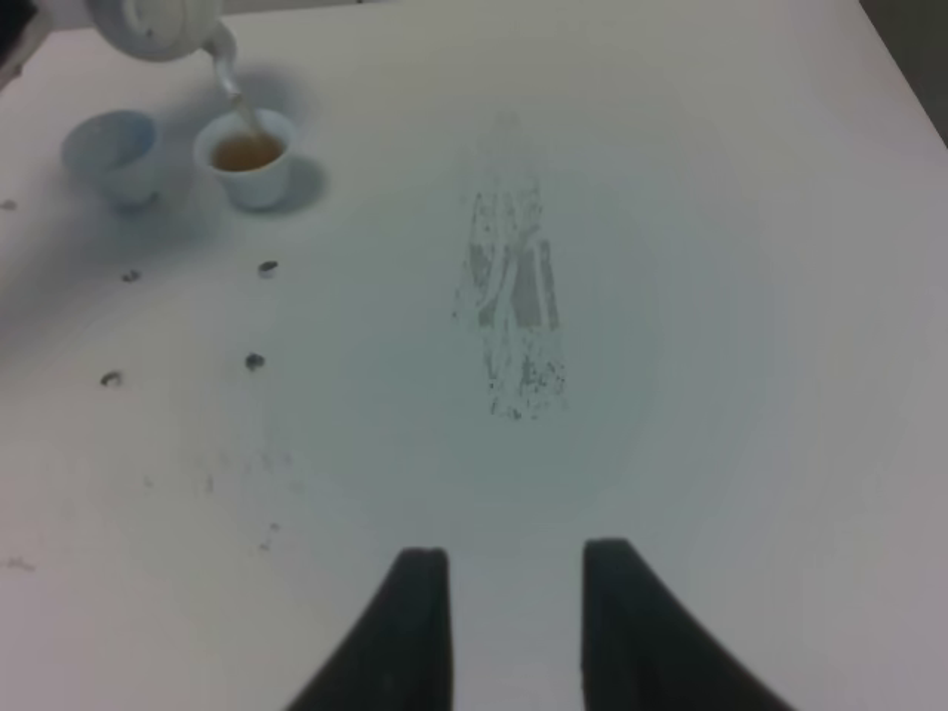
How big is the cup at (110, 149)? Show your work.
Real size: about 5.2 cm
Edges: (110, 113), (110, 203)
Size in pixels = 203 - 113 = 90 px
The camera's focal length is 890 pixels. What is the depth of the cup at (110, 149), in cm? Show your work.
Distance from the camera = focal length * real size / size in pixels = 890 * 5.2 / 90 = 51.4 cm
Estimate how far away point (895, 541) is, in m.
0.378
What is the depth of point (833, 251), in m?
0.488
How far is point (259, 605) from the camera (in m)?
0.375
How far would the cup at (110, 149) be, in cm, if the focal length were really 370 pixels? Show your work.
Distance from the camera = focal length * real size / size in pixels = 370 * 5.2 / 90 = 21.4 cm
